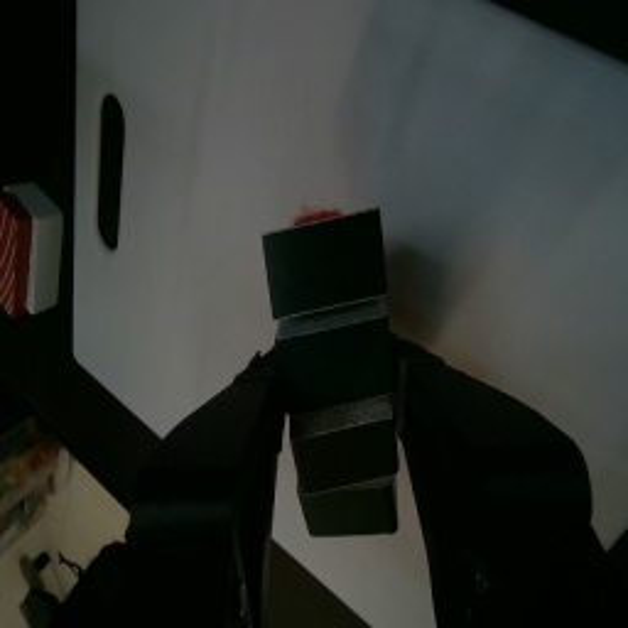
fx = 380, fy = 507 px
> Work out how far the spot at pixel <339, 570> is from the camera's viewpoint. Give it in cm. Leave out the unit.
26.0
> What's the difference between how far the spot at pixel <89, 202> is and how far the spot at pixel <432, 275> is from the camera? Give it in cm. Leave out the unit.
9.9
> Are the camera and the spot at pixel <217, 312> separated by more than 10 cm? Answer yes or no.
yes
> What's the range from the camera to the spot at pixel <577, 202>? Give it in cm. Leave out the unit.
15.6
> Say which is nearer to the lens: the spot at pixel <418, 187> or the spot at pixel <138, 290>.
spot at pixel <418, 187>
